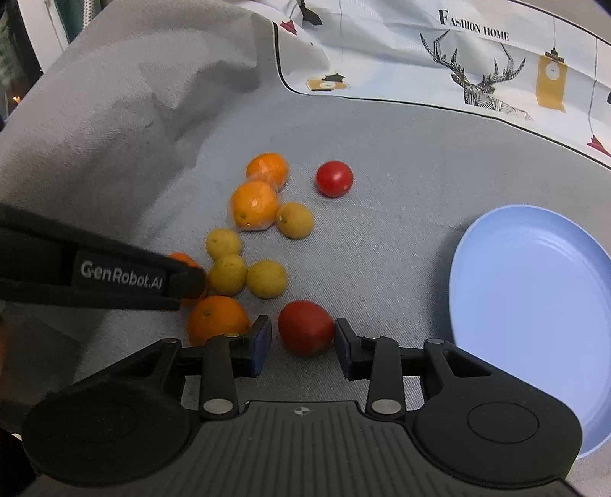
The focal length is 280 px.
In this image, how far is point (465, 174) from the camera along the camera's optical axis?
239 millimetres

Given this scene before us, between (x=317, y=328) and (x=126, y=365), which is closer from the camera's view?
(x=126, y=365)

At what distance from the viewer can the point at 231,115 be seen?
0.302 meters

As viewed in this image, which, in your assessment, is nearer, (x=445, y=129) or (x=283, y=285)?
(x=283, y=285)

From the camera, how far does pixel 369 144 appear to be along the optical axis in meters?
0.277

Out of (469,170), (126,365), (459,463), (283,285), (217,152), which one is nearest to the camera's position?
(459,463)

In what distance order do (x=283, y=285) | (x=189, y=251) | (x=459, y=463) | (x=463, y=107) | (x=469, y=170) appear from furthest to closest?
(x=463, y=107)
(x=469, y=170)
(x=189, y=251)
(x=283, y=285)
(x=459, y=463)

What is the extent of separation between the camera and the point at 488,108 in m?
0.308

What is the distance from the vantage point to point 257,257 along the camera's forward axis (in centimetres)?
21.0

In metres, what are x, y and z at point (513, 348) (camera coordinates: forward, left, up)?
(0.142, -0.136, -0.060)

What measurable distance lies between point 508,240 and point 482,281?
0.051 meters

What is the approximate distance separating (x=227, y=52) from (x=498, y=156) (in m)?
0.317

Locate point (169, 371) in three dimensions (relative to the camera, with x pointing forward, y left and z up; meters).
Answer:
(0.068, 0.037, -0.032)

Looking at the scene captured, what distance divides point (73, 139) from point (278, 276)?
0.177 metres

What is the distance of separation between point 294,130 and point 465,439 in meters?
0.319

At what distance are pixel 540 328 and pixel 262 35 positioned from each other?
15.45 inches

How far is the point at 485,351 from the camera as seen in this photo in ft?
0.475

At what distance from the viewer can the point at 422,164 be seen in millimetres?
251

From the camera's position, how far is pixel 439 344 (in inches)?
3.35

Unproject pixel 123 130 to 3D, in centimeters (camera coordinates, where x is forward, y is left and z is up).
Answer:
(17.2, 14.0, 9.7)

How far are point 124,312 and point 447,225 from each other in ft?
0.881

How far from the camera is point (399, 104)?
0.324 meters

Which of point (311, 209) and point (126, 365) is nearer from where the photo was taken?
point (126, 365)
